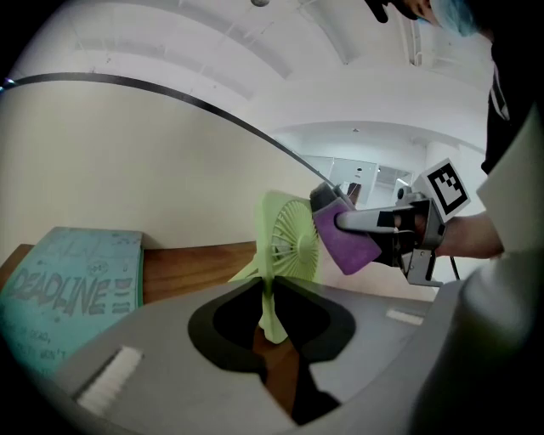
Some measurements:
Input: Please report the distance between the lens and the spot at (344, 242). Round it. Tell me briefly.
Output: 16 cm, roughly.
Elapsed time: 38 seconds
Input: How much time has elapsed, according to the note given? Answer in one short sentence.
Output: The elapsed time is 38 seconds.
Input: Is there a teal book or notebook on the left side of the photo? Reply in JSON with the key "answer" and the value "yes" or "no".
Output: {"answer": "yes"}
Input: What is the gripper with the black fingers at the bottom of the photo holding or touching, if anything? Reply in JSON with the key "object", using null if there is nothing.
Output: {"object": "light green fan"}
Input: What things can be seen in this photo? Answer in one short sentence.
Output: The photo shows a green fan, a teal book, a purple object, a wooden surface, black gripper fingers, a black-and-white square marker and part of a person wearing a face mask.
